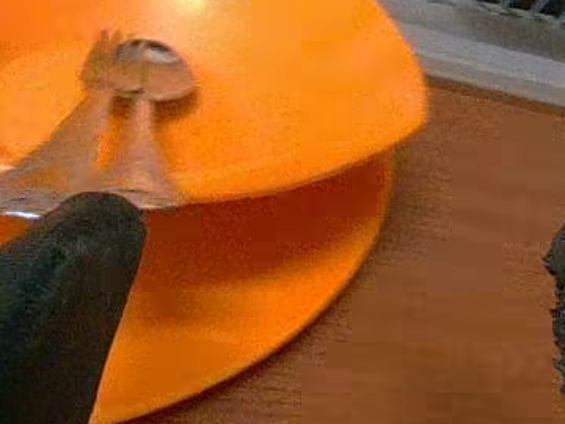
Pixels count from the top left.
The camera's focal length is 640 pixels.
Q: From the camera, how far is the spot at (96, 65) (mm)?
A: 234 mm
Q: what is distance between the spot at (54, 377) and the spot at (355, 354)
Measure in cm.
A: 13.6 cm
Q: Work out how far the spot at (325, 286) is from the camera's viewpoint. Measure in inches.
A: 7.7 in
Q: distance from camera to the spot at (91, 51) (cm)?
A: 24.3 cm
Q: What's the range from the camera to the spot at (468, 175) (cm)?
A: 28.1 cm
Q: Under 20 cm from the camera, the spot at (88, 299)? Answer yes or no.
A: yes
